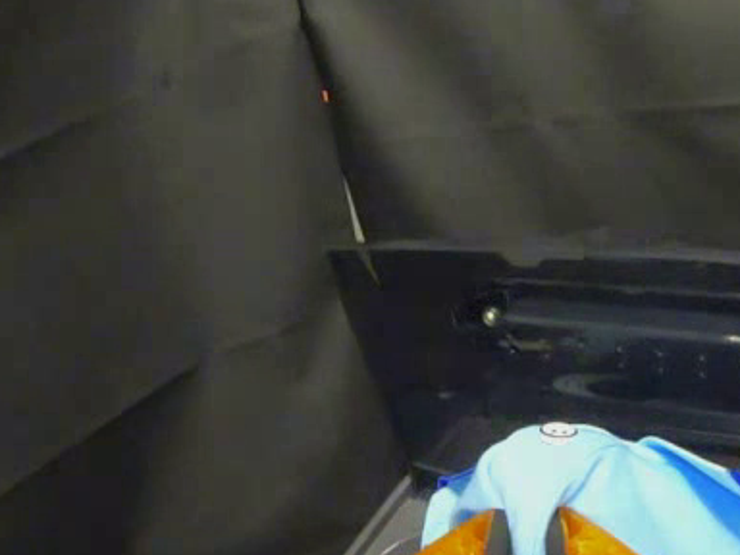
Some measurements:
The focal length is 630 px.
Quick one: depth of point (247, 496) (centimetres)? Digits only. 83.3
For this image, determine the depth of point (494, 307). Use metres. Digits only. 0.308
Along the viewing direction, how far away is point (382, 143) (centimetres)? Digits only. 80.5
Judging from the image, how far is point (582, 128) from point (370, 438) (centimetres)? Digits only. 58.1
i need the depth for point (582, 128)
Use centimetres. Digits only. 72.7
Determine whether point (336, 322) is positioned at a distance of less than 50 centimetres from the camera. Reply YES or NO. NO.
